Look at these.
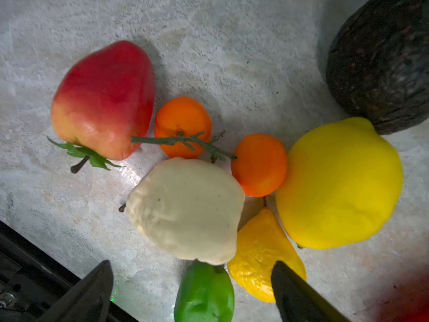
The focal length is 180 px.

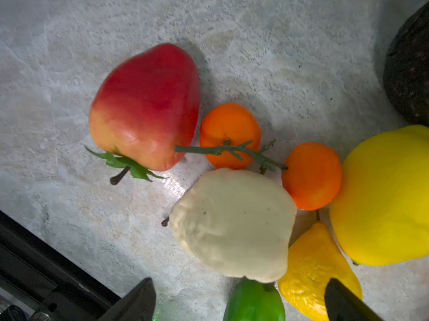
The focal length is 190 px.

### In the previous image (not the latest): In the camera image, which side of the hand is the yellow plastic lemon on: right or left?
Right.

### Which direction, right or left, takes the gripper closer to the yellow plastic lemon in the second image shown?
Right.

